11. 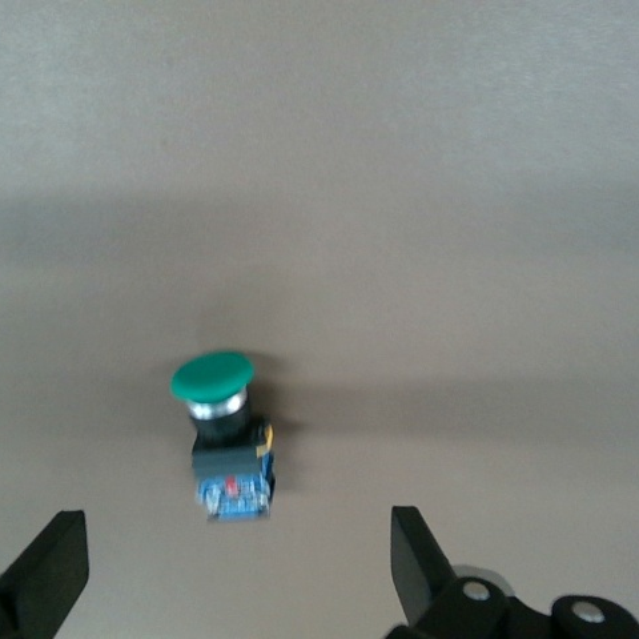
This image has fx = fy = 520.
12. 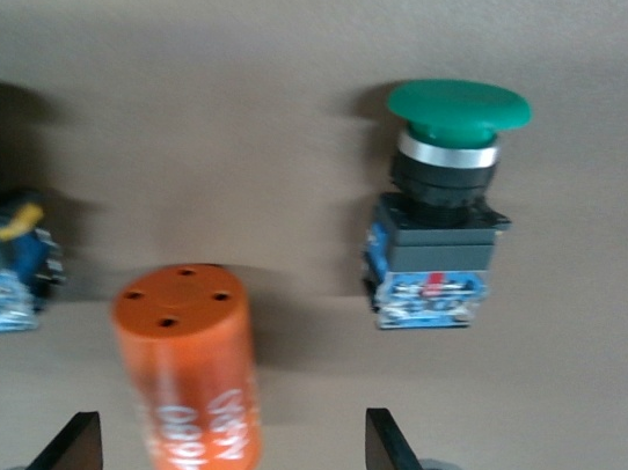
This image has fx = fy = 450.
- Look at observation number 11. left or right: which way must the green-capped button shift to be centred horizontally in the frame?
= right
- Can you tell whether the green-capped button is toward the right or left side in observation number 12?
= right
